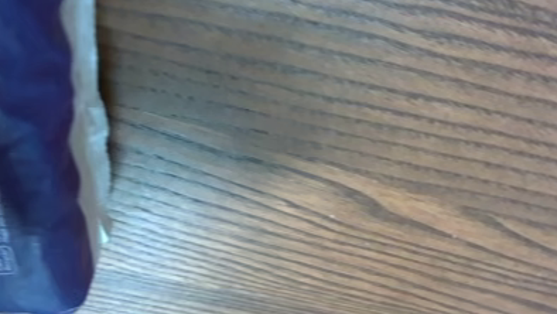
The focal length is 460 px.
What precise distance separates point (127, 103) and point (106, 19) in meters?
0.027

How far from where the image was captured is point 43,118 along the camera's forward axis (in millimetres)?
92

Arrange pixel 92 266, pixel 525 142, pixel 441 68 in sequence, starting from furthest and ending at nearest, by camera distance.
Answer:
pixel 525 142
pixel 441 68
pixel 92 266

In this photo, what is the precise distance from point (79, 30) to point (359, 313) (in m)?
0.178

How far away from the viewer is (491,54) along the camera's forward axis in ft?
0.533

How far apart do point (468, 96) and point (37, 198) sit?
143 millimetres

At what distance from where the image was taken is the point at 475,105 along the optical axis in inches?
6.78

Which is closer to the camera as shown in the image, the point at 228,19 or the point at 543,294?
the point at 228,19

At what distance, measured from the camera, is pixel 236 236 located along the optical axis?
18.5 centimetres

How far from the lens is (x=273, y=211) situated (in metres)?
0.181

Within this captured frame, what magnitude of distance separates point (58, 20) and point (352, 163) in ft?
0.379

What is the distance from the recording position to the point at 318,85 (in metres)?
0.157

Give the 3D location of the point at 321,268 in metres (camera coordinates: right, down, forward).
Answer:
(0.018, 0.049, 0.201)

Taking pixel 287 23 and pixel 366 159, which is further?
pixel 366 159

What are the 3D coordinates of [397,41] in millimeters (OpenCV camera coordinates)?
(38, -37, 154)

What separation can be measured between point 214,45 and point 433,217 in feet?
0.380

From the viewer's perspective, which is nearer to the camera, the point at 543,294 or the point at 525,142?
the point at 525,142

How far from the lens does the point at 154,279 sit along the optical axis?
189 millimetres

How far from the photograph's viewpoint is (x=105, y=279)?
0.184m

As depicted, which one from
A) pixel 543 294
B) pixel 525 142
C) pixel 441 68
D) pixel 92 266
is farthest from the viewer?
pixel 543 294

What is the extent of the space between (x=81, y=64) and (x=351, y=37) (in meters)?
0.083

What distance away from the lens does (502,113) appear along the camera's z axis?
0.176m

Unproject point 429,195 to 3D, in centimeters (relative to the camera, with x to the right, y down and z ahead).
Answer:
(6.0, 1.6, 19.0)
